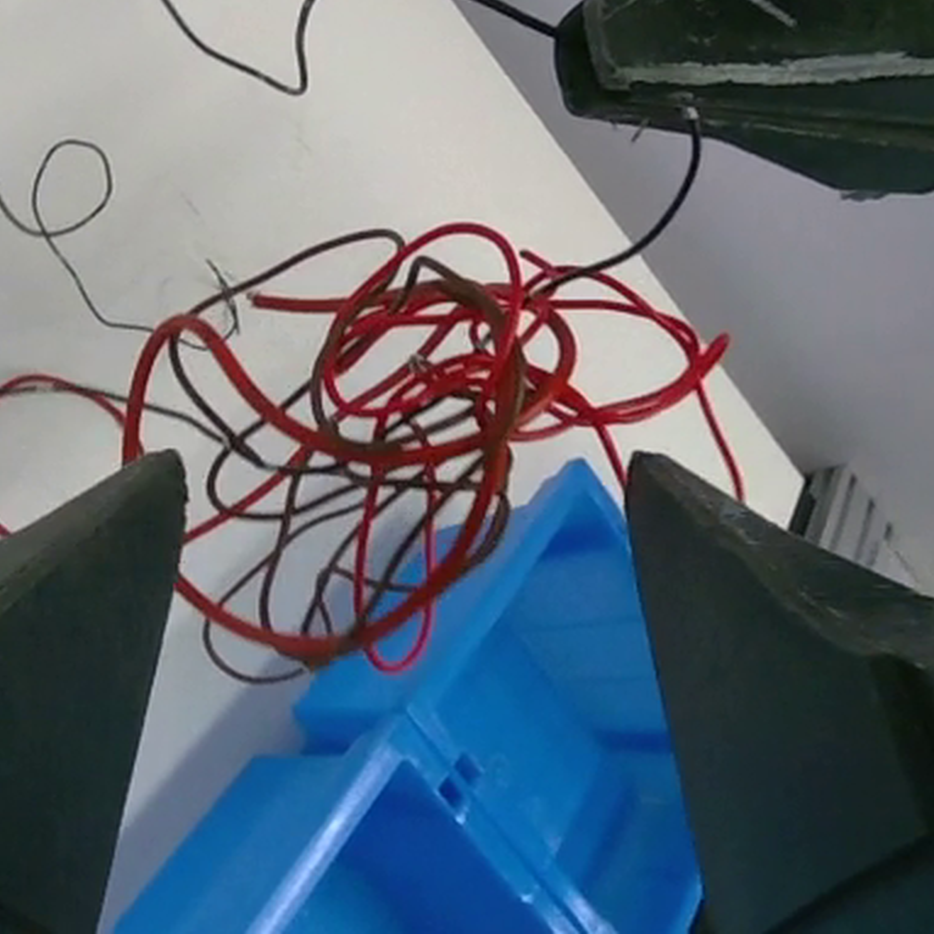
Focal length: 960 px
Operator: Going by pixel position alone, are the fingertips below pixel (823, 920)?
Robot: no
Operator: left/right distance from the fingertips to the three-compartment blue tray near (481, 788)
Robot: 0.027 m right
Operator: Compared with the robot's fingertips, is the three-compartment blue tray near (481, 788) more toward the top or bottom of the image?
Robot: bottom
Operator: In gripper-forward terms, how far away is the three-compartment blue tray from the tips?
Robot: ~0.020 m
